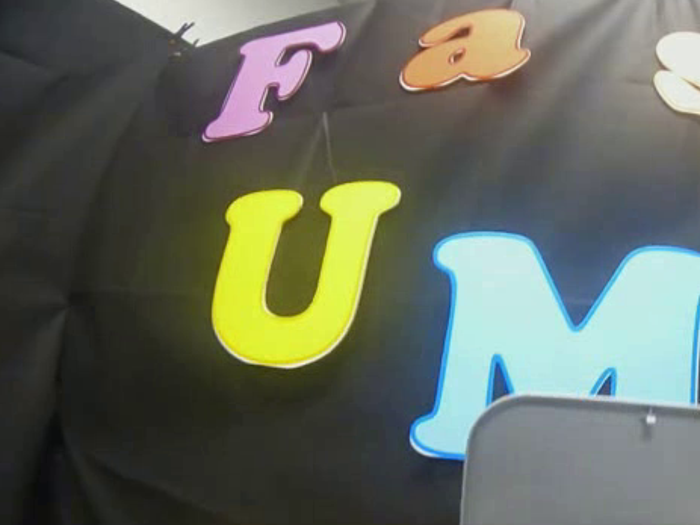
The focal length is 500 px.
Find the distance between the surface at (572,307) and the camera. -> 50.9 centimetres.
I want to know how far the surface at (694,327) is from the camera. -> 42.8 centimetres.
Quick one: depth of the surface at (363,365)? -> 60.4 centimetres.
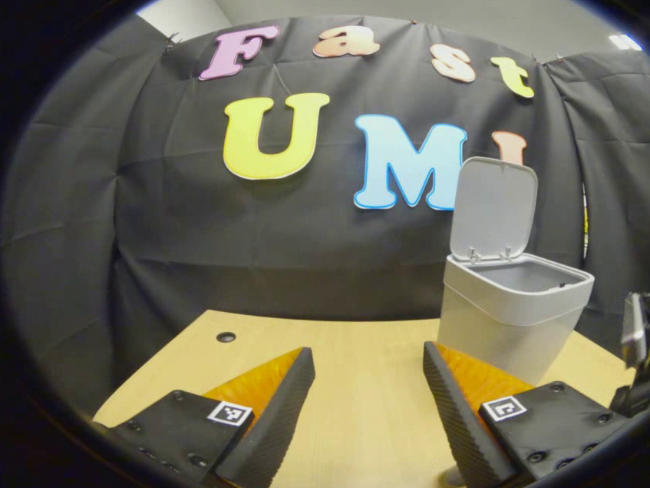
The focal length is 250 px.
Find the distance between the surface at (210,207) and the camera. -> 68.6 centimetres.
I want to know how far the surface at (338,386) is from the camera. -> 41.1 centimetres.
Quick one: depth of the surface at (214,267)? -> 72.0 centimetres.
